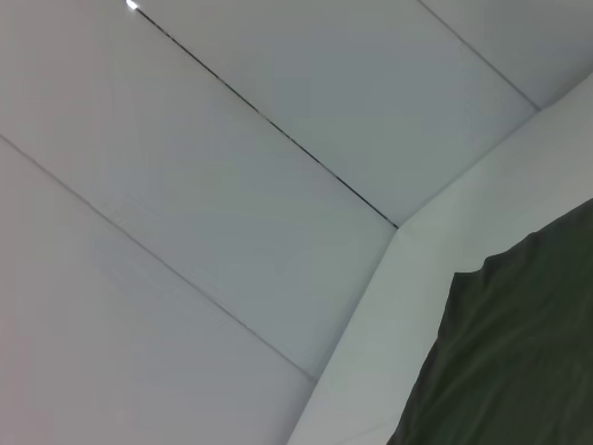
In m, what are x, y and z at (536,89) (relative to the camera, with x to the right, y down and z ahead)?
(0.374, -0.208, 1.091)

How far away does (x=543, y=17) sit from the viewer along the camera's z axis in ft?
3.293

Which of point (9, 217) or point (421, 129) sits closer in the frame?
point (9, 217)

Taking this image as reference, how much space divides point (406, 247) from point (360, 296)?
5.10 inches

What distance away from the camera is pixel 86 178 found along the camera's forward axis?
1139 mm

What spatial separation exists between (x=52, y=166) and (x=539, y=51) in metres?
0.768

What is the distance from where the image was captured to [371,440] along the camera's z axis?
2.567 ft

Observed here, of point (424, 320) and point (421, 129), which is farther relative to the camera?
point (421, 129)

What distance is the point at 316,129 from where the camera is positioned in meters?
1.323

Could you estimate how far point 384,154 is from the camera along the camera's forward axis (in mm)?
1303

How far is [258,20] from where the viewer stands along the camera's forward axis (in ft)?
3.937

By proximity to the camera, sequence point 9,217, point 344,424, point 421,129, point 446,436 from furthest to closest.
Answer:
point 421,129 → point 9,217 → point 344,424 → point 446,436

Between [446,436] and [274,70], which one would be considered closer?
[446,436]

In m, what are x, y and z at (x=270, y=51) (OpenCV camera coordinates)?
(-0.045, -0.300, 1.236)

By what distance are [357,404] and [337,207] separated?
537 millimetres

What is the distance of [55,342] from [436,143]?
70.8 cm

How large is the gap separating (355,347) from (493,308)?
400mm

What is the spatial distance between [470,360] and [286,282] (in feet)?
1.892

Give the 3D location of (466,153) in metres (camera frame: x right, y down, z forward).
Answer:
(0.300, -0.122, 1.231)

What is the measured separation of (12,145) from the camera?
110.3 centimetres

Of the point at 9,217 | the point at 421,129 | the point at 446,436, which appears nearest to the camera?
the point at 446,436

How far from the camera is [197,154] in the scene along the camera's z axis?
126.4 cm

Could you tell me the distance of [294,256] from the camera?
1.270 m
